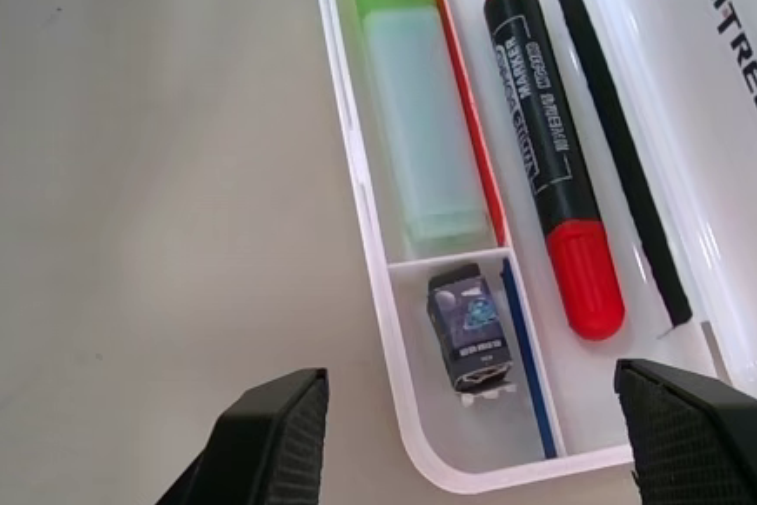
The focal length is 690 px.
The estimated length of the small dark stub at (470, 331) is thirty-five millimetres.
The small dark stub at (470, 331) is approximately seventeen millimetres in width.
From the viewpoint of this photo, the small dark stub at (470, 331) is one hundred ninety-three millimetres away.
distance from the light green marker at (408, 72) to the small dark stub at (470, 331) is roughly ninety-three millimetres
